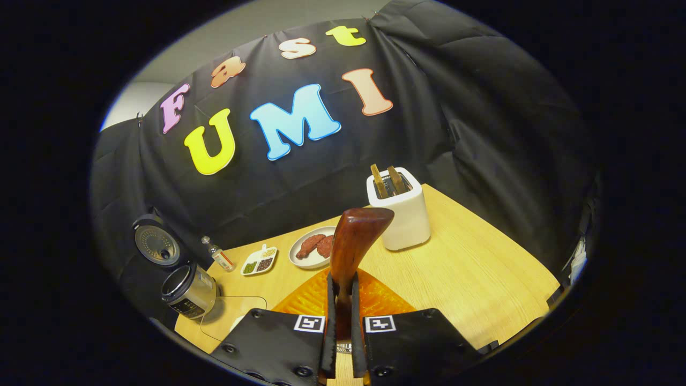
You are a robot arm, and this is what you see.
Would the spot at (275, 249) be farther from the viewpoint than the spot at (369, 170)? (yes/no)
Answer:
no
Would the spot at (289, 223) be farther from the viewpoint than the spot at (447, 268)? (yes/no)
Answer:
yes
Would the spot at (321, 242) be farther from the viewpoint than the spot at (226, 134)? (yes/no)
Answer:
no
